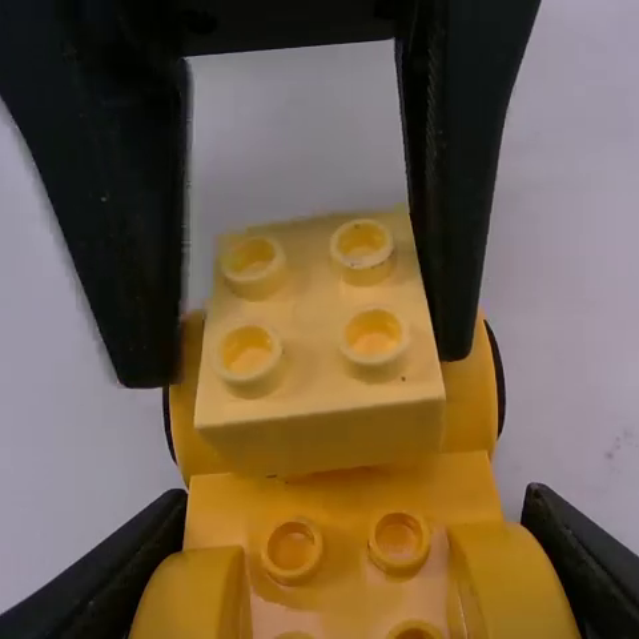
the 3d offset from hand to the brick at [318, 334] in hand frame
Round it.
0.01 m to the left, then 0.04 m up, then 0.00 m back.

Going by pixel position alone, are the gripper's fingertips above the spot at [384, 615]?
Yes.

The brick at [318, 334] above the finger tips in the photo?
Yes.

